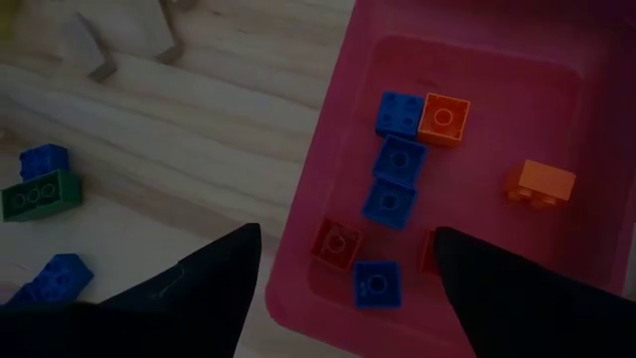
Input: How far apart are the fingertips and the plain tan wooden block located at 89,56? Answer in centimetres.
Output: I estimate 35.9 centimetres.
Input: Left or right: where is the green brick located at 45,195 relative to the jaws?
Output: Pretty sure it's left.
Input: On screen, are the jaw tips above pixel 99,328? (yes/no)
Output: Yes.
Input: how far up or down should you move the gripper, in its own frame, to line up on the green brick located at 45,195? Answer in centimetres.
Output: The gripper should go 6.1 centimetres down.
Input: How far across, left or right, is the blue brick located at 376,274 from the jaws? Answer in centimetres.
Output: Close to 2.9 centimetres right.
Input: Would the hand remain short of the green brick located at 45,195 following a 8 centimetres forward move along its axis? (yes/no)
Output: Yes.
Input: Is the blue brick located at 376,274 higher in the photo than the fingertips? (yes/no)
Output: No.
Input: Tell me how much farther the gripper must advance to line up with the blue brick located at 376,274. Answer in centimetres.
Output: Approximately 9.9 centimetres.
